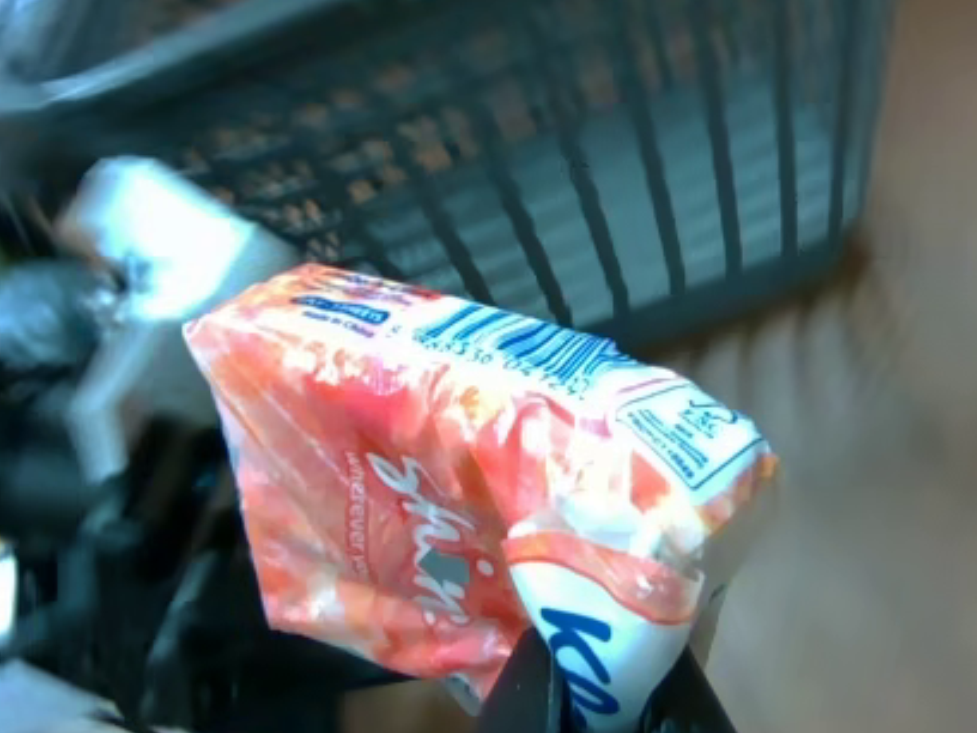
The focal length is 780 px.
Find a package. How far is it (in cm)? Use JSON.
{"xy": [472, 453], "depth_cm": 9.4}
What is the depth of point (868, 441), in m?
0.41
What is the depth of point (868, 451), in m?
0.41
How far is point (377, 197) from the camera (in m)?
0.35
